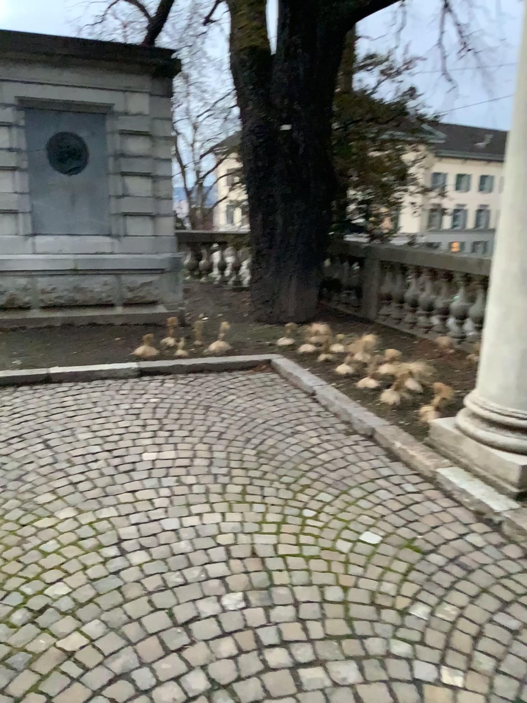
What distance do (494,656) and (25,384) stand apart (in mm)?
3806

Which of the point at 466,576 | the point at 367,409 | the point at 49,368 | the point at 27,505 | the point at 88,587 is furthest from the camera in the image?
the point at 49,368

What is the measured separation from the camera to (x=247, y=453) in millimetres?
3535

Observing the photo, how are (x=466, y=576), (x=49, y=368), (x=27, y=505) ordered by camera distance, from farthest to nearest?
(x=49, y=368) → (x=27, y=505) → (x=466, y=576)

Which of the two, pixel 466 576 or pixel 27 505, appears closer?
pixel 466 576

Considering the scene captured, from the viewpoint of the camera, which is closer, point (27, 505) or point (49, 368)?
point (27, 505)

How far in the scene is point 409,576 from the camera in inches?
95.6

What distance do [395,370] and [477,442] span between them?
50.4 inches

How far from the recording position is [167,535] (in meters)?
2.62

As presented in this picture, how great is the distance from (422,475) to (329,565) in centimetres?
106

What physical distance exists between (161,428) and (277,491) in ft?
3.56

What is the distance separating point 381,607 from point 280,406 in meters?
2.20

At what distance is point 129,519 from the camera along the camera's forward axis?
2738 millimetres

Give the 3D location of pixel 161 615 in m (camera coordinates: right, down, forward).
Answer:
(-0.37, 0.99, 2.12)

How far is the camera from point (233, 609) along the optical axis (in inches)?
85.3

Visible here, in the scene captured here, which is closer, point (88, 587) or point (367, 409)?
point (88, 587)

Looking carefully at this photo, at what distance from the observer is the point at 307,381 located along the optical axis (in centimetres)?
474

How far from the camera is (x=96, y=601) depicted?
2.17 metres

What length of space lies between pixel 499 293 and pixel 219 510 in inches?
74.1

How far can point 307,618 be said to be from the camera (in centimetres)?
214

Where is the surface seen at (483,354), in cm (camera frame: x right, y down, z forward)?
(123, 6, 324)

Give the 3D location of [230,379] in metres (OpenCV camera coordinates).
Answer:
(-0.27, 0.30, 4.94)

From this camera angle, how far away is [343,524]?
280cm
